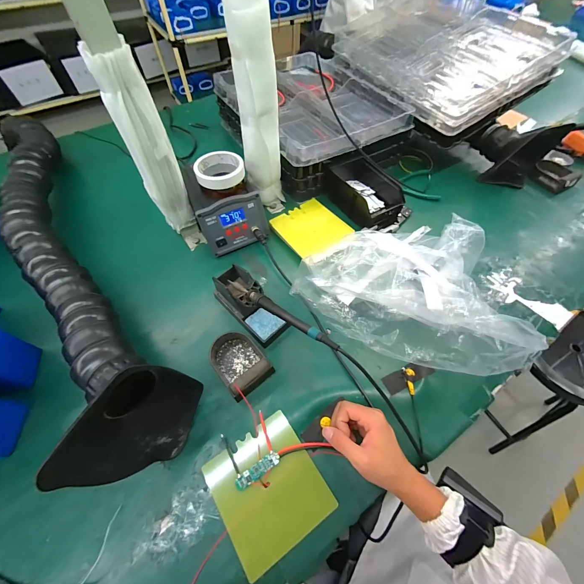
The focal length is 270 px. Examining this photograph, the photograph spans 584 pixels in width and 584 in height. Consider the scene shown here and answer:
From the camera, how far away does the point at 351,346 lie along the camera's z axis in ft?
1.552

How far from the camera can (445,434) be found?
396mm

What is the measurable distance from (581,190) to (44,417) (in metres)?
1.292

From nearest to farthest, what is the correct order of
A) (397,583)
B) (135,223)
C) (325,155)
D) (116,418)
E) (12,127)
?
(116,418), (397,583), (325,155), (12,127), (135,223)

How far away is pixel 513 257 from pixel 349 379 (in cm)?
47.3

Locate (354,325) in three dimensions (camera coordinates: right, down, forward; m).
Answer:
(0.110, 0.059, 0.479)

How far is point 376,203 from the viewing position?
660 mm

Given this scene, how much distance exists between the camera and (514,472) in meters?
1.075

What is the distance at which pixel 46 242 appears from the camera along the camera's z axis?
471 mm

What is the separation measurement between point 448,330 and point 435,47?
77.7 centimetres

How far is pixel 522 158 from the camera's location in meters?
0.743

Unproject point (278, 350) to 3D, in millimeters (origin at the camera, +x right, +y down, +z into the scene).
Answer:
(-25, 104, 482)

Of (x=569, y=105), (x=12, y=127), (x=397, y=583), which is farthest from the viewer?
(x=569, y=105)

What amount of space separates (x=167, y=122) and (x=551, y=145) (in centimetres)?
110.8

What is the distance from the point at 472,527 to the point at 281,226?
56.0cm

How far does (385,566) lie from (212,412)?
37.6 cm

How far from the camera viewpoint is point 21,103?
1833mm

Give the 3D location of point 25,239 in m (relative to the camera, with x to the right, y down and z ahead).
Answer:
(-0.461, -0.091, 0.477)

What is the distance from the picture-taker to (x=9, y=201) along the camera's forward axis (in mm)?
530

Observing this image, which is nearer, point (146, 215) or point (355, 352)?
point (355, 352)

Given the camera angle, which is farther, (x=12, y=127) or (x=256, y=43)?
(x=12, y=127)

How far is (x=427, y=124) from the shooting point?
685mm
